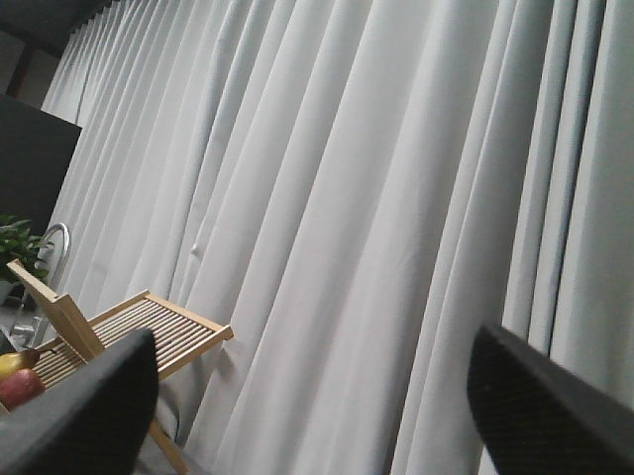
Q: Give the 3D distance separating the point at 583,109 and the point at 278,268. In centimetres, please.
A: About 58 cm.
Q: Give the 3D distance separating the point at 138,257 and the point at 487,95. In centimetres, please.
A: About 117 cm.
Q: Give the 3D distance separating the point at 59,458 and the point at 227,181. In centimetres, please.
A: About 117 cm.
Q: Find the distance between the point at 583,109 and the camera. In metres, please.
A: About 0.60 m.
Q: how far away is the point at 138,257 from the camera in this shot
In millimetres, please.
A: About 1502 mm.
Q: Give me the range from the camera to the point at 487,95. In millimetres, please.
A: About 706 mm.
